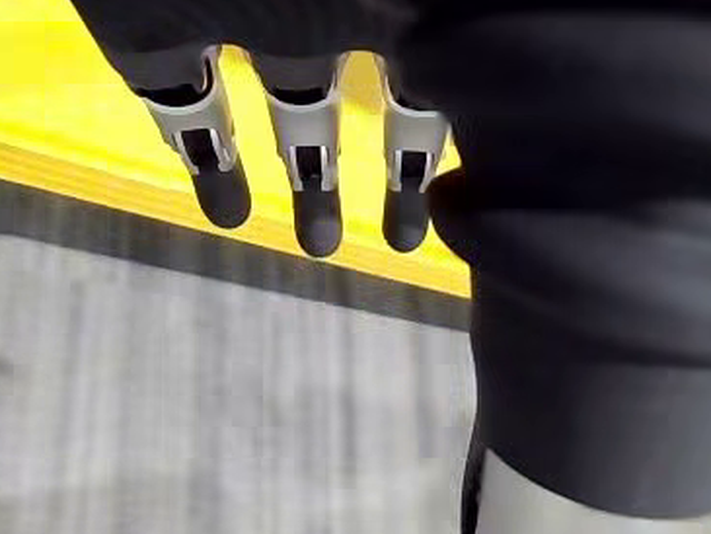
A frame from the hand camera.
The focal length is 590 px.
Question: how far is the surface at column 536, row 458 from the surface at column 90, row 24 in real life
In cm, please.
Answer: They're about 10.1 centimeters apart.

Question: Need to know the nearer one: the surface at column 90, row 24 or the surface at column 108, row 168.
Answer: Should be the surface at column 90, row 24.

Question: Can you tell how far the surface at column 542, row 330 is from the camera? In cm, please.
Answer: Estimated at 6.6 centimeters.

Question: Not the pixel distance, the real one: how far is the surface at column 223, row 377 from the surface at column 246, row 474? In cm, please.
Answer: Somewhere around 10.6 centimeters.

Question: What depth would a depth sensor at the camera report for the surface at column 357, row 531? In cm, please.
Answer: Approximately 66.1 centimeters.

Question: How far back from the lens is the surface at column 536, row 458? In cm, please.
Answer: It's about 7.5 centimeters away.

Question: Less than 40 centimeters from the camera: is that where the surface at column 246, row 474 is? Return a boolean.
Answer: false

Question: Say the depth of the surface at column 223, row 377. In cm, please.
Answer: It's 65.2 centimeters away.

